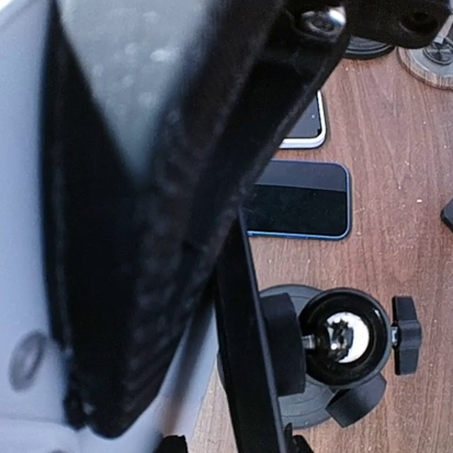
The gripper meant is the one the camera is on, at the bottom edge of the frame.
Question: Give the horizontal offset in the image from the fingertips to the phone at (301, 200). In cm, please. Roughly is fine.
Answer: right 6 cm

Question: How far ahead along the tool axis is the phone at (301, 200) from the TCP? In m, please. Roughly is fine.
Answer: 0.24 m

